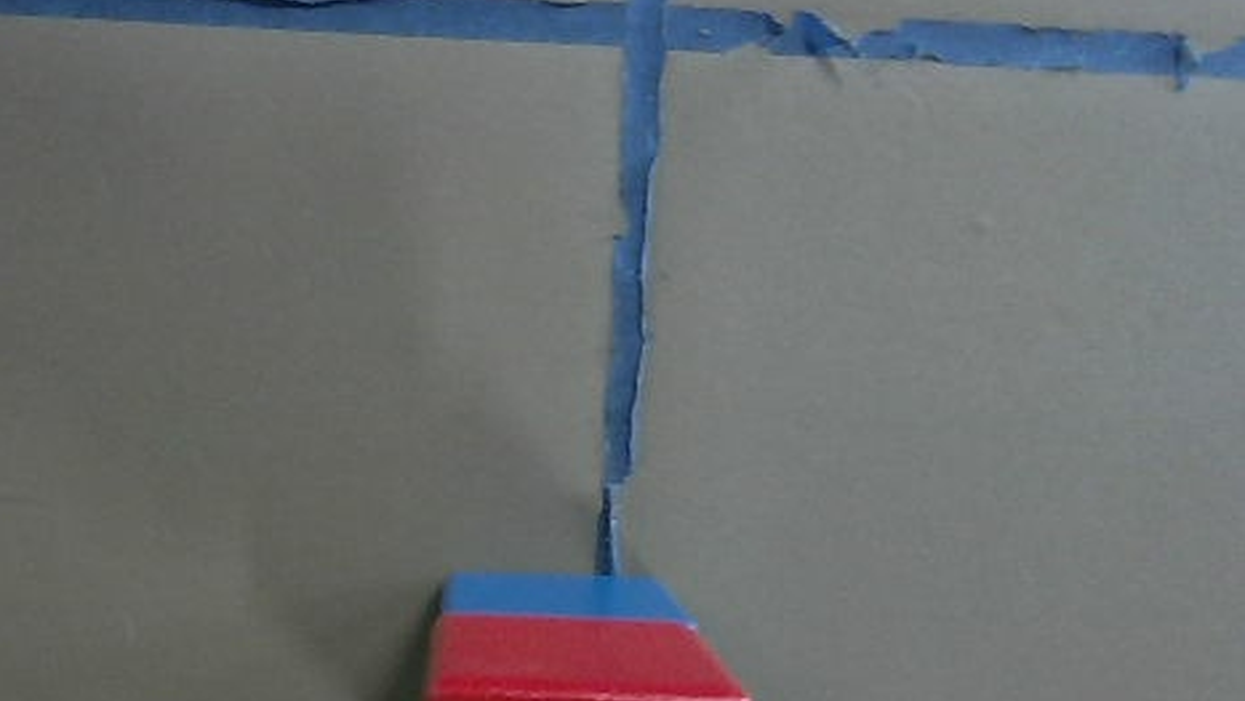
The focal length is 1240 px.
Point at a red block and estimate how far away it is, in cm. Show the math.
Position in the image: (513, 683)
Endpoints: (427, 682), (734, 682)
Apparent size = 734 - 427 = 307 px
True size ≈ 4.9 cm
Depth = focal length * true size / apparent size = 1240 * 4.9 / 307 = 19.8 cm
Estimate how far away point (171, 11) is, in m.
0.278
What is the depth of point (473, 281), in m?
0.282
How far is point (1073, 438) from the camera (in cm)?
28.8
